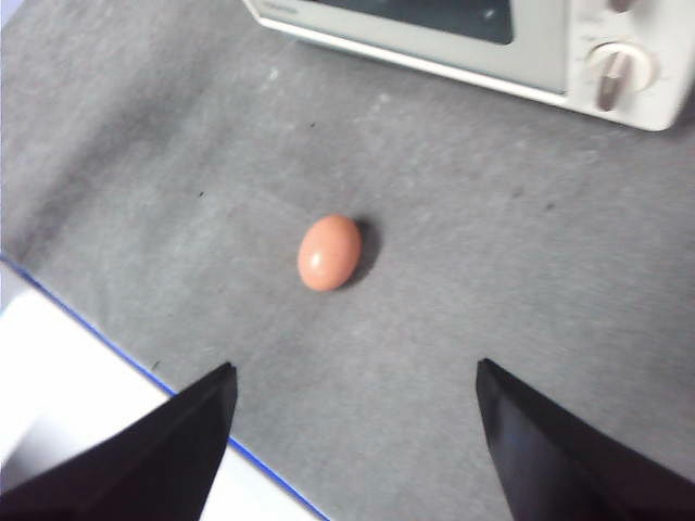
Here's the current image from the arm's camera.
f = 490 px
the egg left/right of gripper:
left
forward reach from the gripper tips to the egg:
0.22 m
